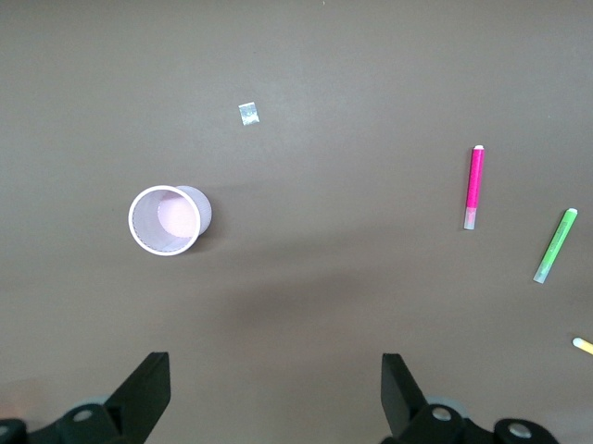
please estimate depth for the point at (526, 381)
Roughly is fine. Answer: The point at (526, 381) sits about 64 cm away.
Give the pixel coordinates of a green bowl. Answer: This image doesn't seem to have a green bowl in it.
